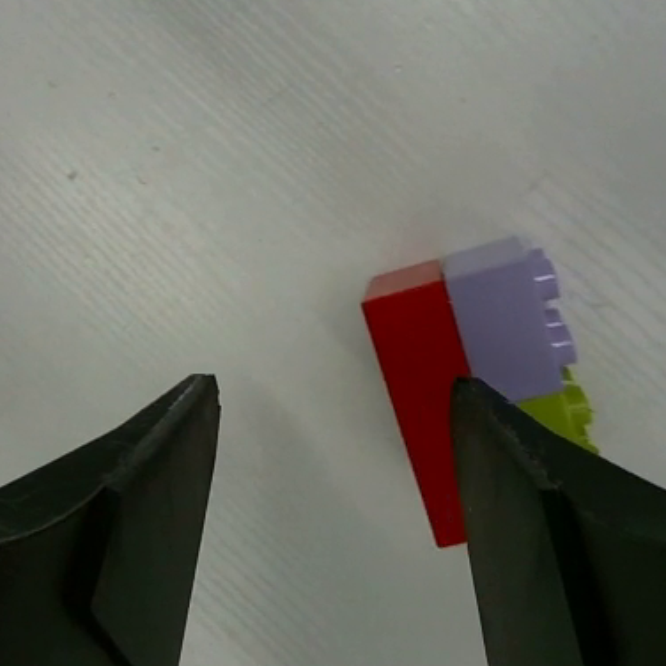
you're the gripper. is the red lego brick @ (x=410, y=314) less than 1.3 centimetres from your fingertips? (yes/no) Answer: no
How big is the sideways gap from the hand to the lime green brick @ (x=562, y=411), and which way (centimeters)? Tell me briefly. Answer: Something like 5.1 centimetres to the right.
